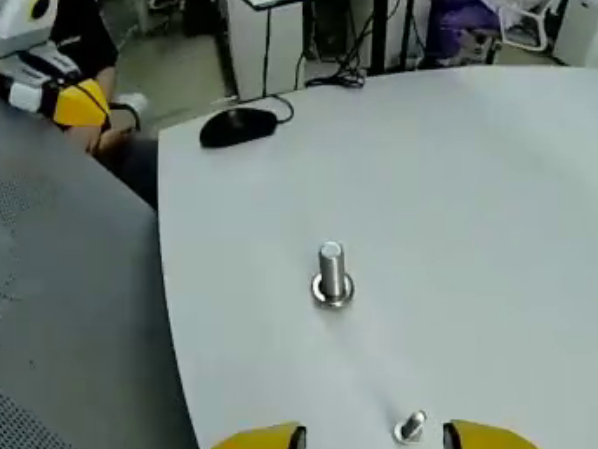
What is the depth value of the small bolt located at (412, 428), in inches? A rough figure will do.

9 in.

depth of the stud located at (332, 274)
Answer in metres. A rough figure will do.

0.29 m.

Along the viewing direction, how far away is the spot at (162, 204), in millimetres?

445 mm.

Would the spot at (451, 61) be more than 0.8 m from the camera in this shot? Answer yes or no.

Yes.

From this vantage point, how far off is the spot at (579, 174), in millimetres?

416 mm.

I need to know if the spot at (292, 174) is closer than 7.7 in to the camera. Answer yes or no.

No.

